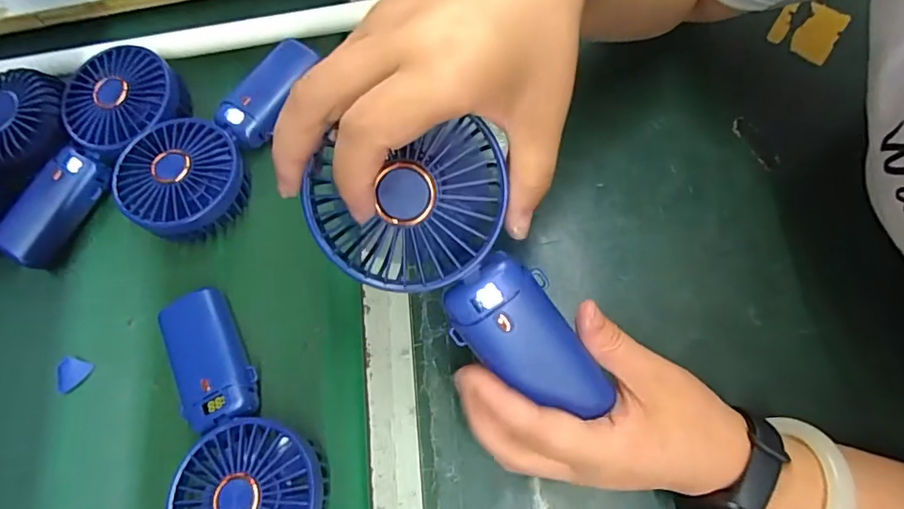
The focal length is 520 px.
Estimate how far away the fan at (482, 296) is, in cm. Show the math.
Opposite edges: (445, 121), (589, 420)
True size ≈ 15.1 cm
Apparent size = sqrt((589 - 445)^2 + (420 - 121)^2) = 332 px
Depth = focal length * true size / apparent size = 520 * 15.1 / 332 = 23.7 cm
